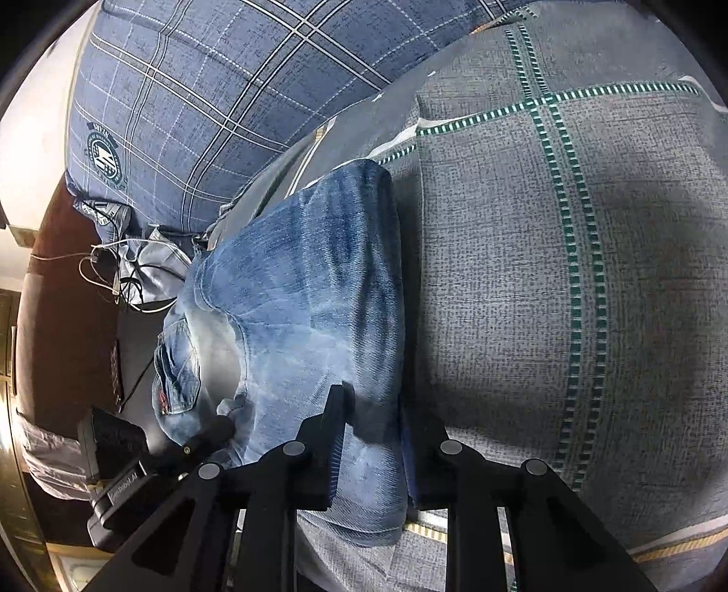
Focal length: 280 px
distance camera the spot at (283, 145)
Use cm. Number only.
26.6
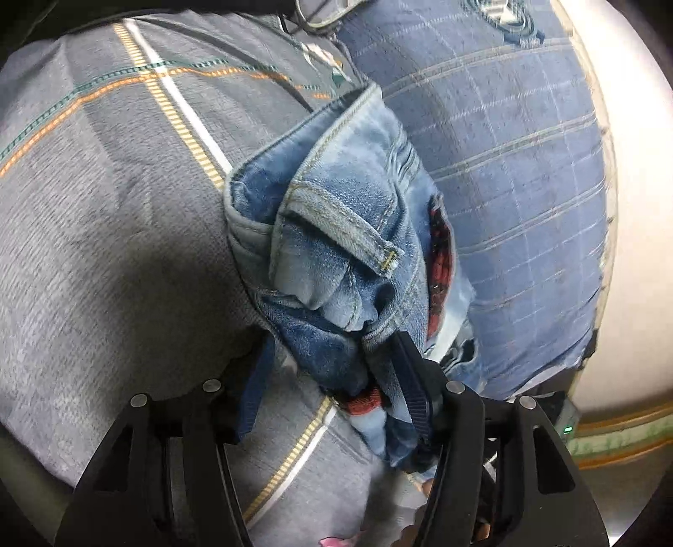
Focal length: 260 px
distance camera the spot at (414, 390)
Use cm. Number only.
8.7
